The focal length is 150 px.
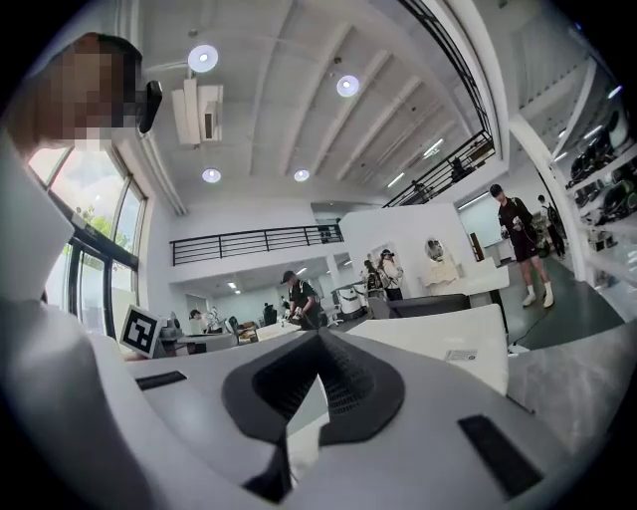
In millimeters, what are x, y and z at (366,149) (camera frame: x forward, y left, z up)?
(4878, -1775, 4067)

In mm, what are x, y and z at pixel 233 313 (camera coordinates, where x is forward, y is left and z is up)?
(4782, 3113, -2030)

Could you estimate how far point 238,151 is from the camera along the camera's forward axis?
3682mm

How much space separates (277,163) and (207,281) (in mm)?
4560

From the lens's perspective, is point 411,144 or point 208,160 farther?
point 411,144

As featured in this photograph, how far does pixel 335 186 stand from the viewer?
624.4 centimetres

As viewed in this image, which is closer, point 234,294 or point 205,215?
point 205,215

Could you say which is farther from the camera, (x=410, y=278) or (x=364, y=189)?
(x=364, y=189)

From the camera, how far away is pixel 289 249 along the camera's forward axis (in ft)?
15.728

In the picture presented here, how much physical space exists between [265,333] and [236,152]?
4921 millimetres

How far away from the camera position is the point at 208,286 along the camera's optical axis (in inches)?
167.35

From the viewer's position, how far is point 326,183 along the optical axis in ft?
20.044

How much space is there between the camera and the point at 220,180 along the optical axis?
4371 mm

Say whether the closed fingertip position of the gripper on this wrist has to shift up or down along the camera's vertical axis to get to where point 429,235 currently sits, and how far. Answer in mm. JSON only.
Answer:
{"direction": "up", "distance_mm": 544}

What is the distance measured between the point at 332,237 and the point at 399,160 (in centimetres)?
456.1

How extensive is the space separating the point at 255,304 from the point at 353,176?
6715mm

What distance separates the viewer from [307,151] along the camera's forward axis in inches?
183.99

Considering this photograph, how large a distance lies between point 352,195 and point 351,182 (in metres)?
0.806

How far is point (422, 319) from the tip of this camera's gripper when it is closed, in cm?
37.6

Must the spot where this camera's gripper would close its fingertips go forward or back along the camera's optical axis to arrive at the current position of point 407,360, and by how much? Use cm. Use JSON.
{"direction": "back", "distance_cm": 4.5}

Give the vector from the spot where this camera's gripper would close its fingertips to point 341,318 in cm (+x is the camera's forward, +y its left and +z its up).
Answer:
(408.4, -64.5, -174.6)

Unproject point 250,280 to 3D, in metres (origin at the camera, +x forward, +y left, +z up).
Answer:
(4.899, 2.415, -0.818)

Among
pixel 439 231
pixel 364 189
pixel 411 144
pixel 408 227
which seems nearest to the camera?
pixel 439 231

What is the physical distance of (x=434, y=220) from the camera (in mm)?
2886

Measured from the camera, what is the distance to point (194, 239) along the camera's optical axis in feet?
12.151

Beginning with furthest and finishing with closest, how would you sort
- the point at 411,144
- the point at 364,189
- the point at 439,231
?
the point at 364,189 → the point at 411,144 → the point at 439,231

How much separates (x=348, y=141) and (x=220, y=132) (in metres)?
4.075
